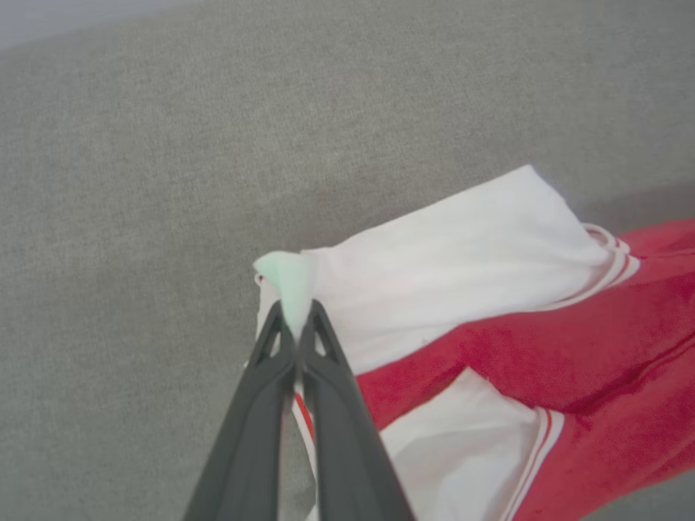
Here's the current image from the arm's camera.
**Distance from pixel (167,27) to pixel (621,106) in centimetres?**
A straight line from pixel (621,106) to pixel (167,27) would be 34.4 cm long.

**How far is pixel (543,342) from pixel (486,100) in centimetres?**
distance from pixel (543,342) to pixel (486,100) is roughly 16.7 cm

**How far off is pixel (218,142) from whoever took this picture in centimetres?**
Pixel (218,142) sits 23.6 cm from the camera.

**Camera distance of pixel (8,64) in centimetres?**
From the viewpoint of this photo, pixel (8,64) is 23.8 cm away.

